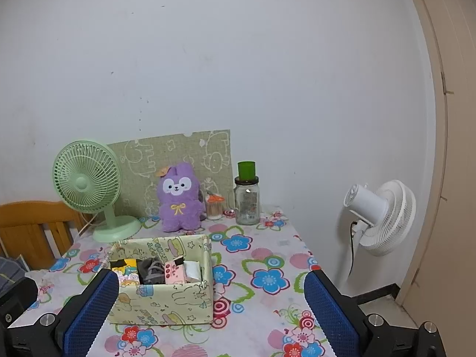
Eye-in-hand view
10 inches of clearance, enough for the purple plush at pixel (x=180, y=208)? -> yes
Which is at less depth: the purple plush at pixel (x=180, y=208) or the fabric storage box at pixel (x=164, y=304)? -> fabric storage box
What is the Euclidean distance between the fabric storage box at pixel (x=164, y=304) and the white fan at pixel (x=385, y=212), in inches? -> 29.1
